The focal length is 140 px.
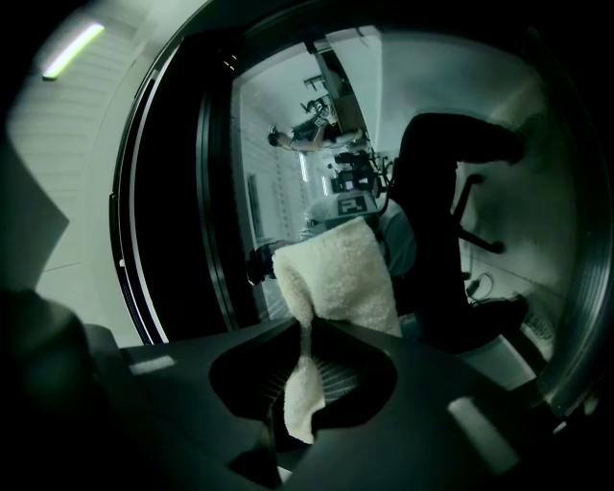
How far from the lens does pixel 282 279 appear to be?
10.4cm

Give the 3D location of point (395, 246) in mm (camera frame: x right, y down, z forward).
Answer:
(299, 4, 453)

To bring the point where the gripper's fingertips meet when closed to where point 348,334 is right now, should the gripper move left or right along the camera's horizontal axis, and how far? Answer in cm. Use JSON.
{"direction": "right", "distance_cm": 2.8}

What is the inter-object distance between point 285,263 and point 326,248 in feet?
0.104

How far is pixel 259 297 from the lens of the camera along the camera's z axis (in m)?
0.256

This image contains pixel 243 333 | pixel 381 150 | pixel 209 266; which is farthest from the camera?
pixel 381 150

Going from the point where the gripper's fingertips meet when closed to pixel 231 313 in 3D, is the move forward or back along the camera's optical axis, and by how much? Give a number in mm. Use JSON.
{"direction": "forward", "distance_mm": 90}

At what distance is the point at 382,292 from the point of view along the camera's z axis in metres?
0.097

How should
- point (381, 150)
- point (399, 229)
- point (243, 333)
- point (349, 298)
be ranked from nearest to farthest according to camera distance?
point (243, 333) → point (349, 298) → point (399, 229) → point (381, 150)

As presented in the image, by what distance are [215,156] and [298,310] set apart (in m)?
0.254

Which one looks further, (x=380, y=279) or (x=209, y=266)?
(x=209, y=266)

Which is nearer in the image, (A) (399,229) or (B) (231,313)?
(B) (231,313)

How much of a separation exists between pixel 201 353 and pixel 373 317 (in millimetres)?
105

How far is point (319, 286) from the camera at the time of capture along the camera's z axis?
9.6cm

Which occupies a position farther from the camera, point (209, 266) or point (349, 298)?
point (209, 266)

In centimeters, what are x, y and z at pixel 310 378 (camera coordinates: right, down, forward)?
(0.2, 10.4, 9.1)

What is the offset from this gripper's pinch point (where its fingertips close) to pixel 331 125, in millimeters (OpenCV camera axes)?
(238, -1240, 1072)

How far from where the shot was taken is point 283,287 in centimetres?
10.3

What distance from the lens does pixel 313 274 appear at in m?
0.099

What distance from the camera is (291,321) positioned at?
3.57 inches

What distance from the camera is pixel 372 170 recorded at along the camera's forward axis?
2585mm

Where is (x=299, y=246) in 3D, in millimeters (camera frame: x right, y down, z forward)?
(-6, 1, 105)

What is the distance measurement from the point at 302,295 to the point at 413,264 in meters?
0.524

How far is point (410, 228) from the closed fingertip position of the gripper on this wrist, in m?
0.494

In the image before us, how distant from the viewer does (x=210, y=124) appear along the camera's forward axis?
17.3 cm

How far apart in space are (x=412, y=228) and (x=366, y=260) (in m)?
0.470

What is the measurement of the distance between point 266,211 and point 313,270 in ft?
10.325
